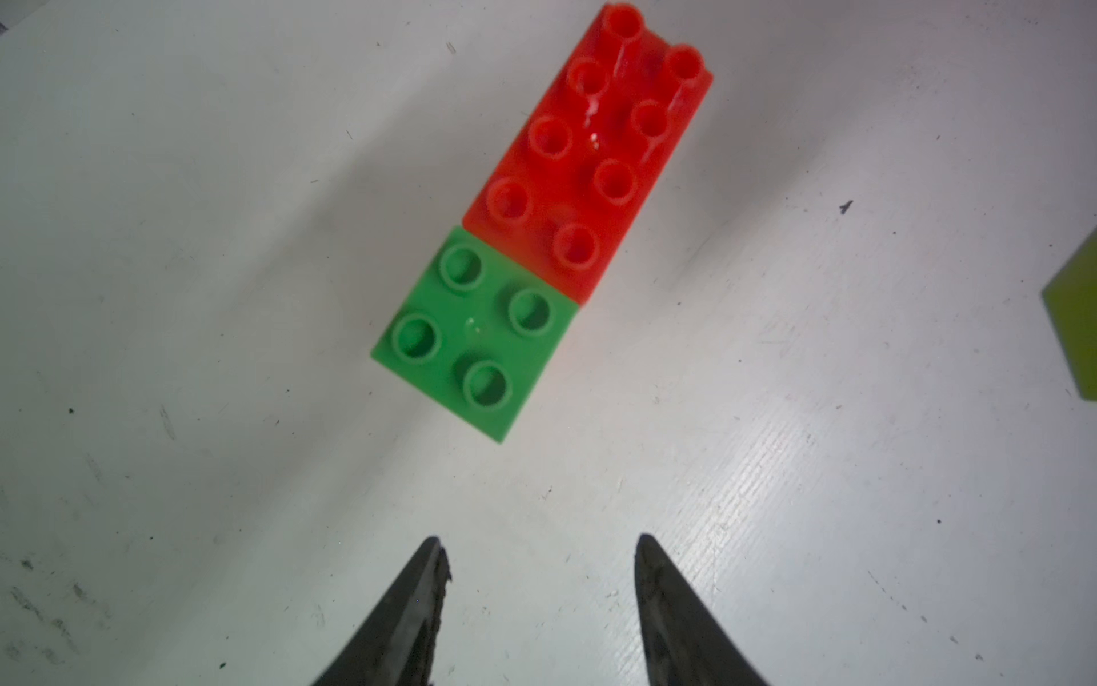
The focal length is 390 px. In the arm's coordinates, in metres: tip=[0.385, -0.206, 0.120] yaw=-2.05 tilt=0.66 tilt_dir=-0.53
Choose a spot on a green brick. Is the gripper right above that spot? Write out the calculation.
Green brick: at (477, 327)
Going straight down, the gripper lands at: (534, 480)
Error right in the picture ~ -0.015 m
Error up in the picture ~ 0.049 m
Picture right, in the arm's axes = (cos(yaw), sin(yaw)) = (cos(-2.05), sin(-2.05)) = (-0.461, -0.887)
Picture up, in the arm's axes = (-sin(yaw), cos(yaw)) = (0.887, -0.461)
Move = error right * picture right + error up * picture up = -0.015 * (-0.461, -0.887) + 0.049 * (0.887, -0.461) = (0.050, -0.009) m
Goal = tip + move = (0.385, -0.206) + (0.050, -0.009) = (0.435, -0.215) m
Distance to move = sqrt(0.050**2 + (-0.009)**2) = 0.051 m
Lined up (within 0.02 m)? 0.051 >= 0.02, so no
